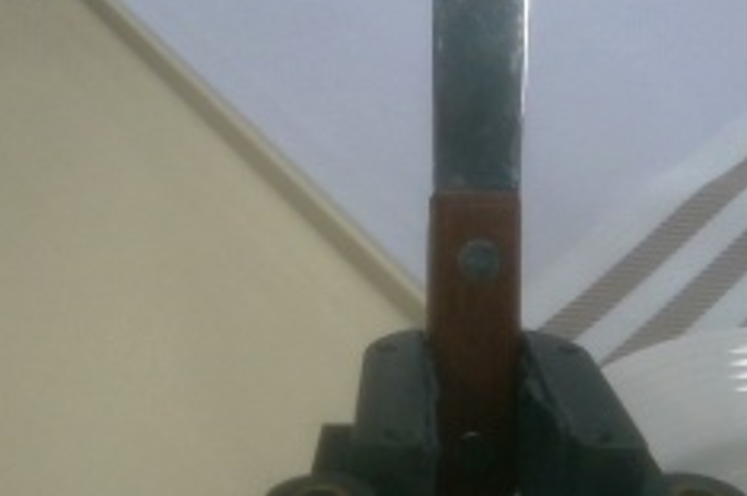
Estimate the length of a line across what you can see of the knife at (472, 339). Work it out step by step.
Physical size ≈ 1.2 cm
Edges: (431, 339), (520, 341)
Size in pixels = √((520 - 431)² + (341 - 339)²) = 89 px
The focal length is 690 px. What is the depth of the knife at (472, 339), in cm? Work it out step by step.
Distance from the camera = focal length × physical size / size in pixels = 690 × 1.2 / 89 = 9.3 cm
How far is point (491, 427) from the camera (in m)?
0.091
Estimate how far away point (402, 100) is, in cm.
29.1
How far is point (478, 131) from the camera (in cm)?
9.4
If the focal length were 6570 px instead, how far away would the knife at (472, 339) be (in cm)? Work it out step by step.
Distance from the camera = focal length × physical size / size in pixels = 6570 × 1.2 / 89 = 88.6 cm
